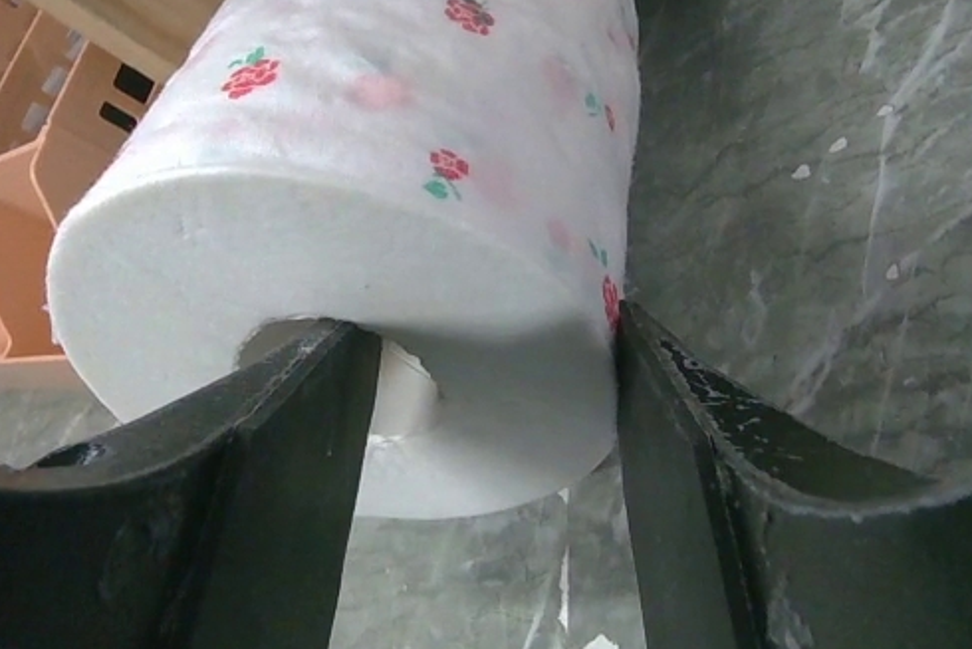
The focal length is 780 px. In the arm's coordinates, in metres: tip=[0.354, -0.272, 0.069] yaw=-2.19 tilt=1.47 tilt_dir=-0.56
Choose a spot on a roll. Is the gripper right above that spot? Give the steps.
Roll: at (407, 122)
Spot straight below the gripper: (529, 323)
Error right in the image ≈ 0.009 m, ignoring height (the point only appears left of the landing spot because of the viewpoint)
Error up in the image ≈ 0.010 m
Image right, in the arm's axes = (cos(yaw), sin(yaw)) = (cos(-2.19), sin(-2.19)) = (-0.580, -0.814)
Image up, in the arm's axes = (-sin(yaw), cos(yaw)) = (0.814, -0.580)
Move = error right * image right + error up * image up = 0.009 * (-0.580, -0.814) + 0.010 * (0.814, -0.580) = (0.003, -0.013) m
Target = tip + move = (0.354, -0.272) + (0.003, -0.013) = (0.357, -0.285) m
Distance to move = sqrt(0.003^2 + (-0.013)^2) = 0.013 m
Lined up (within 0.02 m)? 0.013 < 0.02, so yes
